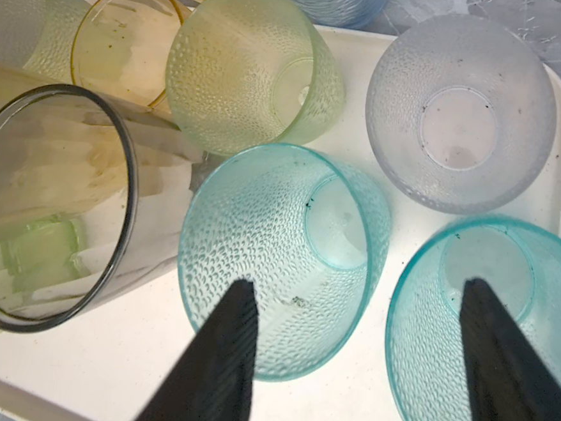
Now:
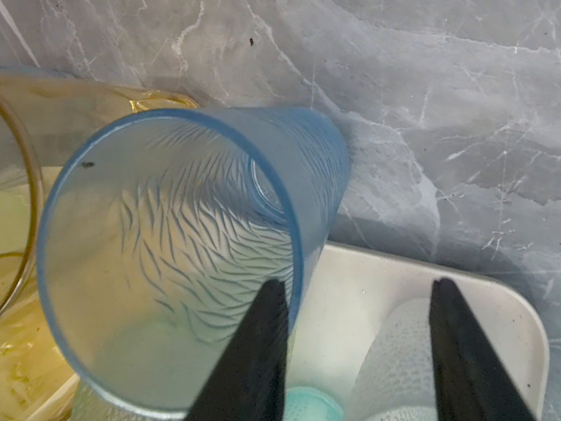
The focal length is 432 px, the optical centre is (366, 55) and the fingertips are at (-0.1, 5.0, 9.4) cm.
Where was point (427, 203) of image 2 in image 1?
[459, 9]
